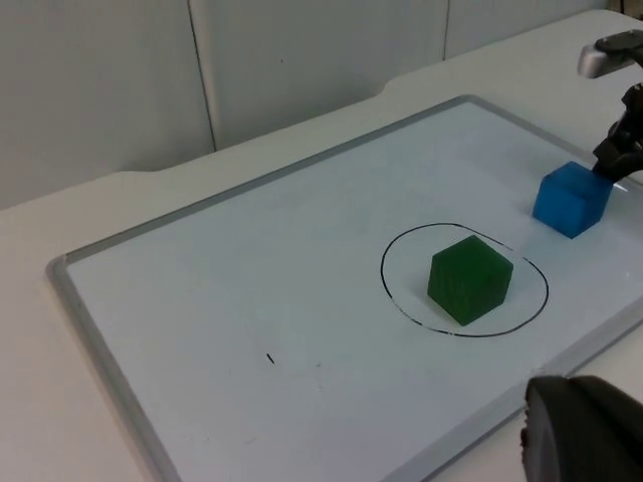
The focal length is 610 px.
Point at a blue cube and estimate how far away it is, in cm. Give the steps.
Pixel: (573, 198)
Edge pixels: (542, 182), (601, 216)
Size in pixels = √((601 - 542)² + (216 - 182)²) = 68 px
True size ≈ 7.1 cm
Distance from the camera = focal length · true size / size in pixels = 610 · 7.1 / 68 = 63.7 cm
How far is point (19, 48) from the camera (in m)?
0.598
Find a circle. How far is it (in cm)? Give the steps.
Pixel: (405, 276)
Edge pixels: (385, 251), (536, 316)
Size in pixels = √((536 - 385)² + (316 - 251)²) = 164 px
True size ≈ 15.2 cm
Distance from the camera = focal length · true size / size in pixels = 610 · 15.2 / 164 = 56.5 cm
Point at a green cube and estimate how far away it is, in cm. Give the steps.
Pixel: (469, 278)
Edge pixels: (440, 252), (498, 305)
Size in pixels = √((498 - 440)² + (305 - 252)²) = 79 px
True size ≈ 7.1 cm
Distance from the camera = focal length · true size / size in pixels = 610 · 7.1 / 79 = 54.8 cm
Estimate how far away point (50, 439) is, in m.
0.461
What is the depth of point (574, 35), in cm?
100.2
